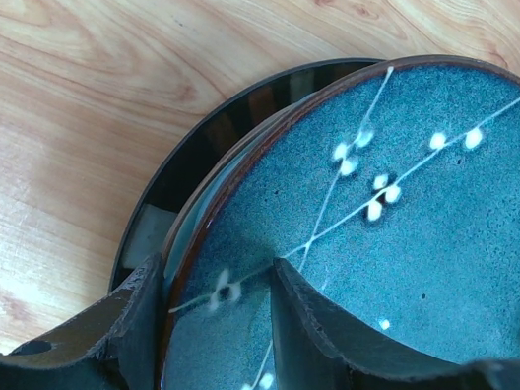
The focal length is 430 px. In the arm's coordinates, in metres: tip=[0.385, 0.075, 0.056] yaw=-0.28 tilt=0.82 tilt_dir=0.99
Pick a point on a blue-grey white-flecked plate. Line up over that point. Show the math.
Blue-grey white-flecked plate: at (411, 186)
Spot straight below the gripper: (219, 265)
Gap right in the image ≈ 0.075 m
Gap up in the image ≈ 0.028 m
Image right, in the arm's axes = (cos(yaw), sin(yaw)) = (cos(-0.28), sin(-0.28)) = (0.961, -0.276)
Image up, in the arm's axes = (-sin(yaw), cos(yaw)) = (0.276, 0.961)
Move = gap right × image right + gap up × image up = 0.075 × (0.961, -0.276) + 0.028 × (0.276, 0.961) = (0.080, 0.006) m
New position = tip + move = (0.385, 0.075) + (0.080, 0.006) = (0.465, 0.081) m
Distance to move = √(0.080² + 0.006²) = 0.080 m
Lined up before the move (within 0.02 m)? 0.080 ≥ 0.02, so no
